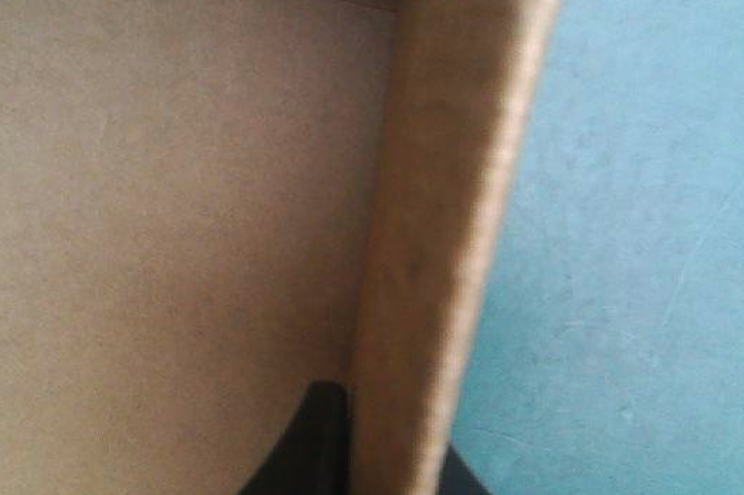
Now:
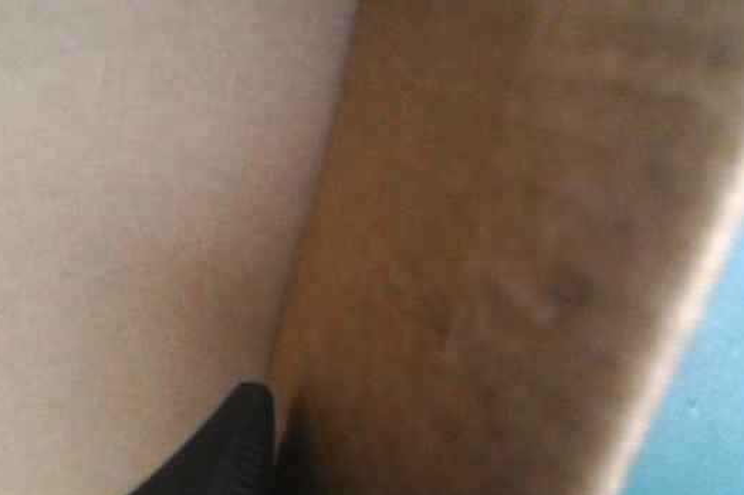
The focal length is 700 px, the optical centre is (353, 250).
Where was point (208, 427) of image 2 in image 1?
on the gripper
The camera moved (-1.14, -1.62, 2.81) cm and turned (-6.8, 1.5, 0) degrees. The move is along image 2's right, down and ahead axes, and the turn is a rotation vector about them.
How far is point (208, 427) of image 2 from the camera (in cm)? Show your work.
Match in image 1: it moves with the camera, so can't triangulate
Depth ~ 10.0 cm
